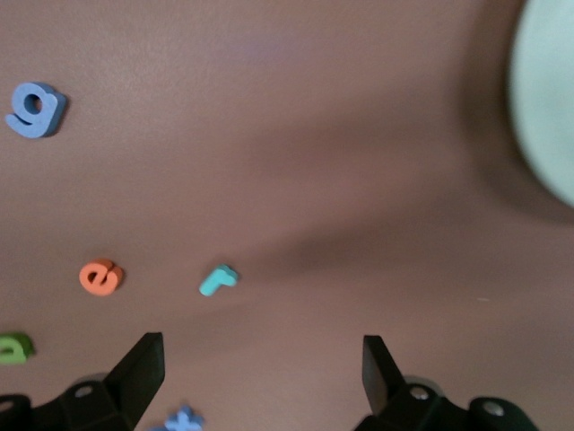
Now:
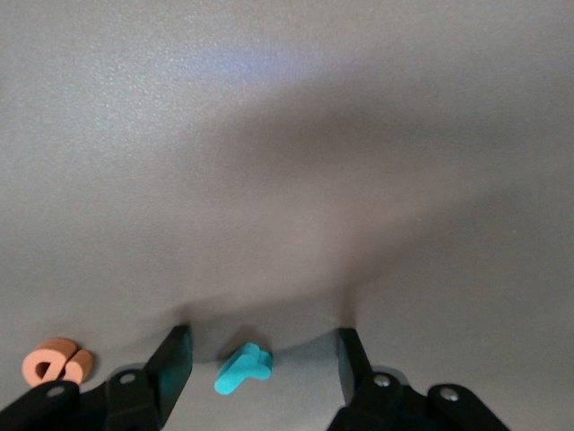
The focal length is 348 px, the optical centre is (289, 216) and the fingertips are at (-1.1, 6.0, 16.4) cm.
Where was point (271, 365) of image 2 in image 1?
[236, 277]
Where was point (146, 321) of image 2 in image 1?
[158, 248]
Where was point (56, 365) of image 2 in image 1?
[100, 274]
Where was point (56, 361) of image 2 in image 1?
[101, 271]
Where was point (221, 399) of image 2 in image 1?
[204, 297]
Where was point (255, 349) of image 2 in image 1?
[226, 268]
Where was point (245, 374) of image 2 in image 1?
[219, 283]
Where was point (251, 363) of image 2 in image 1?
[223, 274]
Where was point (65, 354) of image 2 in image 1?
[107, 266]
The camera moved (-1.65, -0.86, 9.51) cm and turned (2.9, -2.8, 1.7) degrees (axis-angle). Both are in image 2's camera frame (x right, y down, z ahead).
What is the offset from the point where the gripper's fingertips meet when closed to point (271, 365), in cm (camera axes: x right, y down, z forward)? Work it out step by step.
Match in image 1: (236, 277)
Lens distortion: small
Corrected for the turn = (236, 277) rotated by (-2.9, 2.8, -1.7) degrees = (255, 296)
Parallax in y = 296 − 365 = -69 px
Pixels from centre = 296 − 216 = 80 px
Depth = (focal length × move down − pixels from centre × move ahead) ÷ parallax = (348 × (-0.86) − 80 × 9.51) ÷ (-69) = (-299.28 − 760.8) ÷ (-69) = -1060.08 ÷ (-69) = 15.4 cm
Right of the camera = (x − centre x) × depth ÷ focal length = (271 − 289) × 15.4 ÷ 348 = -0.8 cm
Down from the camera = (y − centre y) × depth ÷ focal length = (365 − 216) × 15.4 ÷ 348 = 6.6 cm
From the fingertips = (right, down, depth) − fingertips = (-0.8, 6.6, 15.4) − (-1.1, 6.0, 16.4) = (0.3, 0.6, -1.0) cm
Between the fingers? yes
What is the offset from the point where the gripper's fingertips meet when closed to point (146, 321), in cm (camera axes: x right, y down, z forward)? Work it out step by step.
Match in image 1: (158, 248)
Lens distortion: small
Corrected for the turn = (158, 248) rotated by (-2.9, 2.8, -1.7) degrees = (178, 269)
Parallax in y = 269 − 321 = -52 px
Pixels from centre = 269 − 216 = 53 px
Depth = (focal length × move down − pixels from centre × move ahead) ÷ parallax = (348 × (-0.86) − 53 × 9.51) ÷ (-52) = (-299.28 − 504.03) ÷ (-52) = -803.31 ÷ (-52) = 15.4 cm
Right of the camera = (x − centre x) × depth ÷ focal length = (146 − 289) × 15.4 ÷ 348 = -6.3 cm
Down from the camera = (y − centre y) × depth ÷ focal length = (321 − 216) × 15.4 ÷ 348 = 4.6 cm
From the fingertips = (right, down, depth) − fingertips = (-6.3, 4.6, 15.4) − (-1.1, 6.0, 16.4) = (-5.2, -1.4, -1.0) cm
Between the fingers? no
